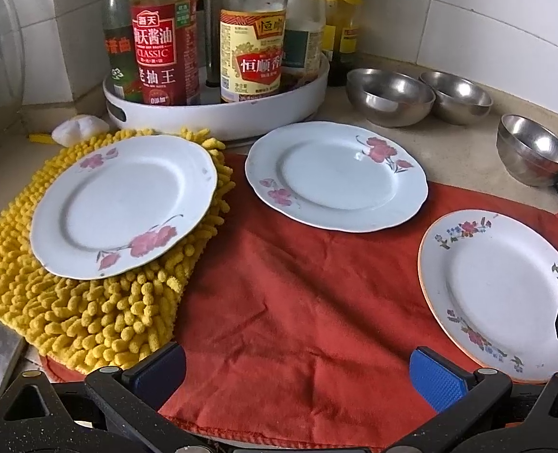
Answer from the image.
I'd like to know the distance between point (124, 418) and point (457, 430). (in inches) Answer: Roughly 2.9 inches in a straight line.
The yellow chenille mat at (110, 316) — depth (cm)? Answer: I'd estimate 21.7 centimetres.
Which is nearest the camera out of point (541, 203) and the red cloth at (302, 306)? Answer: The red cloth at (302, 306) is the nearer one.
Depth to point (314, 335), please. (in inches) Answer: Looks like 8.9 inches.
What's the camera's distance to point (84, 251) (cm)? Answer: Roughly 25.5 centimetres from the viewpoint.
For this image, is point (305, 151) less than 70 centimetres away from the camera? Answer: Yes.
